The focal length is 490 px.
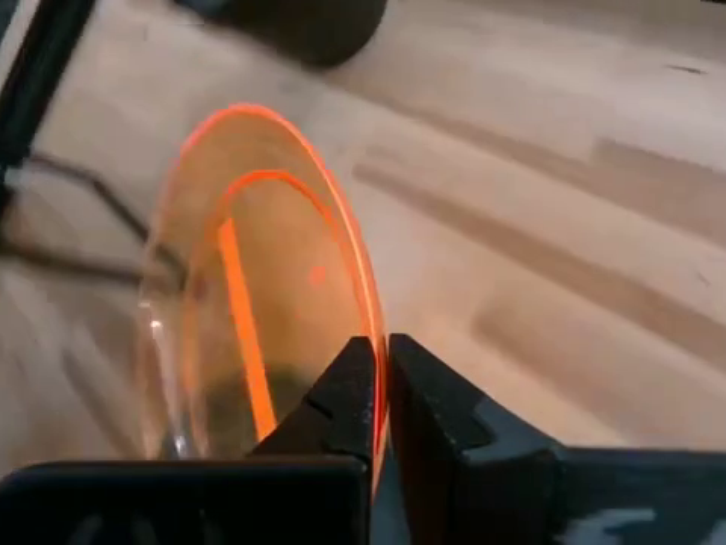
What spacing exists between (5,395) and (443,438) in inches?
21.12

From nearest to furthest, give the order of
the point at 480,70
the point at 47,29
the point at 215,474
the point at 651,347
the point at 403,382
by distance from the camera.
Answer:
the point at 215,474, the point at 403,382, the point at 651,347, the point at 480,70, the point at 47,29

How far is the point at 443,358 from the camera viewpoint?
0.257 metres

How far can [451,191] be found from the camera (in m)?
0.271

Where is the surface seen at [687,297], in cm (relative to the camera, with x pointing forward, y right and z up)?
(21.2, 13.5, -1.0)

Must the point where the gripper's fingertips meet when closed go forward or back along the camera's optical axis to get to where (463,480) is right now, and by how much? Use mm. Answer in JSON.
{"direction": "back", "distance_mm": 51}

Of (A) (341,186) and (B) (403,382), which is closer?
(B) (403,382)

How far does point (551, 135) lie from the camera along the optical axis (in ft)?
0.823

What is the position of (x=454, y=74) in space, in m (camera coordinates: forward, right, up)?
(0.283, 0.052, 0.112)

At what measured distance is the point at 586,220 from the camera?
236 mm

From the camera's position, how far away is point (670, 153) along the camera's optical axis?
225 mm

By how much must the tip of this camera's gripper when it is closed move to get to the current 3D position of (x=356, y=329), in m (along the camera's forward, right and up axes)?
(0.025, -0.006, 0.003)

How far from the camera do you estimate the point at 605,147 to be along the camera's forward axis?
0.238 meters

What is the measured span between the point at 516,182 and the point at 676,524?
0.766ft

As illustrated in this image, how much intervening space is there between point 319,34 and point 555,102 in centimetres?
13.7

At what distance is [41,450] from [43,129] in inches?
13.07

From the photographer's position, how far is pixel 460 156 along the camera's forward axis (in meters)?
0.272

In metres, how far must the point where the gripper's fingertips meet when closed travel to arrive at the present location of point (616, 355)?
0.155

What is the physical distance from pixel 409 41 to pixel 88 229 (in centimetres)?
32.4

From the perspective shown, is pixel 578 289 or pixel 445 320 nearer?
pixel 578 289

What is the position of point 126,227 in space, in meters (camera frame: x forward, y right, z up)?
(0.405, -0.202, 0.038)

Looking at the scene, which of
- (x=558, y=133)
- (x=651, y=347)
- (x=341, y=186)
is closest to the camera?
(x=651, y=347)

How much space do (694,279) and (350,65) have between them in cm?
22.8

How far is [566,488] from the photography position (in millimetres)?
38

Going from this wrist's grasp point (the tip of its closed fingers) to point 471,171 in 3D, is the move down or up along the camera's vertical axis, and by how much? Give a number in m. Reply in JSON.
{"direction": "up", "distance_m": 0.073}

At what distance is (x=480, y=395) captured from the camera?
7.7 cm

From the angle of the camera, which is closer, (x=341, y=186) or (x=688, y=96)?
(x=688, y=96)
